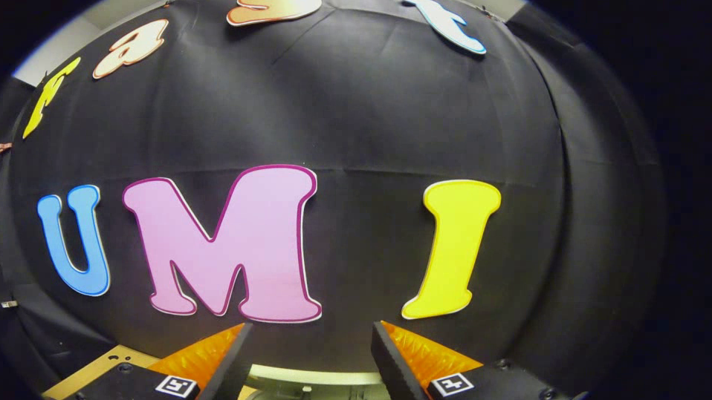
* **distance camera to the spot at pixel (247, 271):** 32 centimeters
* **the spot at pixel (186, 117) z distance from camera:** 28 centimeters
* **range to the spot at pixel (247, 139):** 31 centimeters
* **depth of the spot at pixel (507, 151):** 40 centimeters
